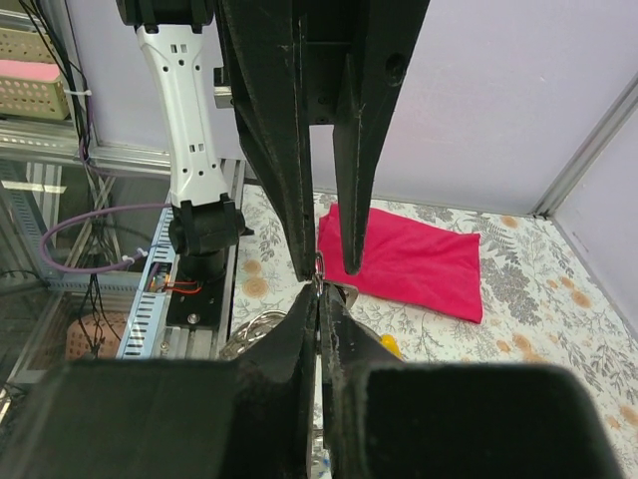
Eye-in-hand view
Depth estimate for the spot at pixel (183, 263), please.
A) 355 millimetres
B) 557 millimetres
B
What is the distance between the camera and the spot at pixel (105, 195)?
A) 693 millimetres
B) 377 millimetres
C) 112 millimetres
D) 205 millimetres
A
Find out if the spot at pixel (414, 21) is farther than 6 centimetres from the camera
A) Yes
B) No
A
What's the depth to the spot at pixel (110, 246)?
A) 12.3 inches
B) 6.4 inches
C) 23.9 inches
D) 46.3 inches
C
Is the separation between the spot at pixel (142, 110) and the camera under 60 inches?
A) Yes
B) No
A
